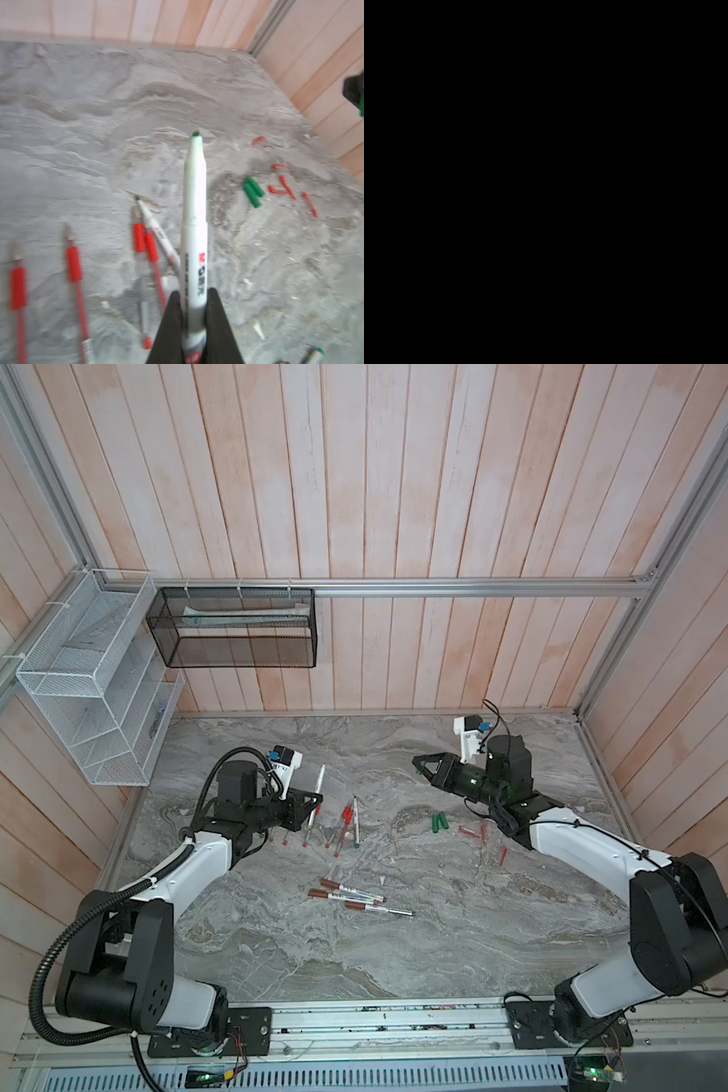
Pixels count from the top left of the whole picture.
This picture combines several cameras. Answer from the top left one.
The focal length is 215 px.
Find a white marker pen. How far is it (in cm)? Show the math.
Pixel: (193, 213)
Opposite edges: (180, 247), (207, 247)
Span in the image = 207 - 180 = 27 px
Actual span: about 1.1 cm
Distance from the camera = focal length * actual span / span in the image = 215 * 1.1 / 27 = 8.8 cm
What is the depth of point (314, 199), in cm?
45.3
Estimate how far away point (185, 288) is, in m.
0.082
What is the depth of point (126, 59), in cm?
39.1
